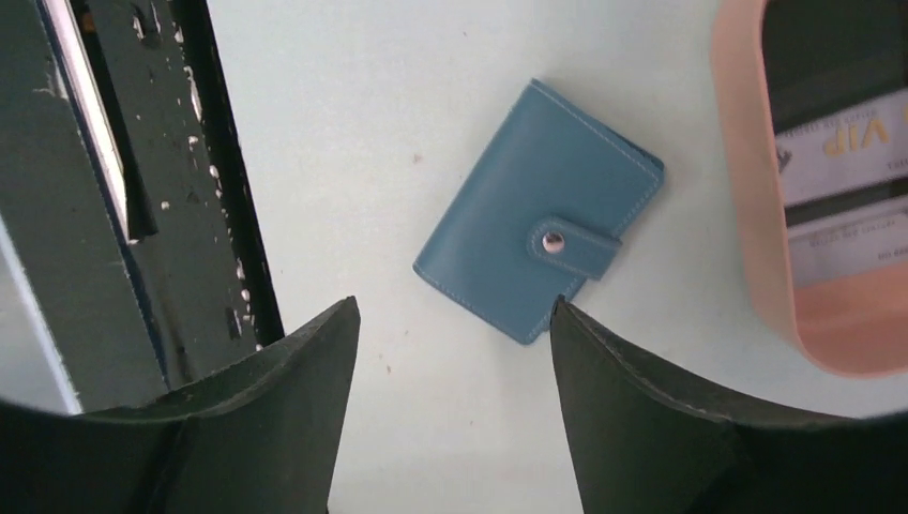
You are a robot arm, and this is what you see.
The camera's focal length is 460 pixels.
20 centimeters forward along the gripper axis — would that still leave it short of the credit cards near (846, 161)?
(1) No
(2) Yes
(1)
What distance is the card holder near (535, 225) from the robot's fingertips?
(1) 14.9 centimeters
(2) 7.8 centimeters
(2)
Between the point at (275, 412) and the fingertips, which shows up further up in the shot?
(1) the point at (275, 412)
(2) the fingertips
(2)
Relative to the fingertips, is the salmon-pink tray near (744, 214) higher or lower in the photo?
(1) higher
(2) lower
(1)
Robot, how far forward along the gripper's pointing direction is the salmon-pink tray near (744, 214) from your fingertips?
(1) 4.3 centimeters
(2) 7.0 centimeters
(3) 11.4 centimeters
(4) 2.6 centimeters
(2)
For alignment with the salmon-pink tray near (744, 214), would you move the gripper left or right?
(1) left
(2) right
(2)
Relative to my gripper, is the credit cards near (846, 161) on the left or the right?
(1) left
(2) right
(2)
